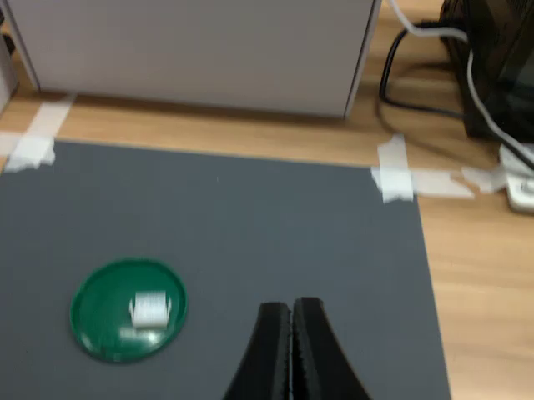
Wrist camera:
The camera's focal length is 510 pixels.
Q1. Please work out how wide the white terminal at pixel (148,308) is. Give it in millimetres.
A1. 31 millimetres

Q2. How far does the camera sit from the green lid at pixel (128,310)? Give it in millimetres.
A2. 396 millimetres

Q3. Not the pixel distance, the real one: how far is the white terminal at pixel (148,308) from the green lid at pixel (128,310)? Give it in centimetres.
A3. 1.6 centimetres

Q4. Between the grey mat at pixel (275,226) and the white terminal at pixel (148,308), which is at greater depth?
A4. the grey mat

